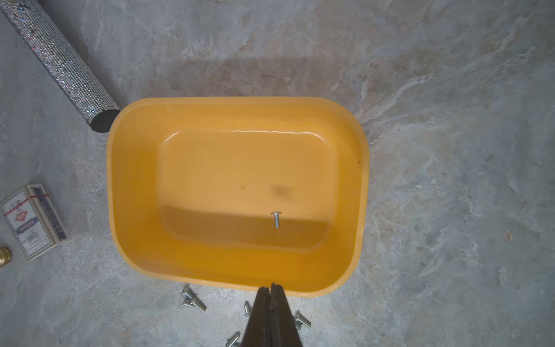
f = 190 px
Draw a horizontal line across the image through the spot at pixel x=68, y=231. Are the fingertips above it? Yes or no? no
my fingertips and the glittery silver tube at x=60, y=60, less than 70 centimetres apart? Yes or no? yes
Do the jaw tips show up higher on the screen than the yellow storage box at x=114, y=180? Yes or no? no
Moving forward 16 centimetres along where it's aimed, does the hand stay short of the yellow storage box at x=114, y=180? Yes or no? no
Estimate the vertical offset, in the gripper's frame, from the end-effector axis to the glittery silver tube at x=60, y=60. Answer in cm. 10.7 centimetres up
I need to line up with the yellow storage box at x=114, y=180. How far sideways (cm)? 15.9 centimetres left
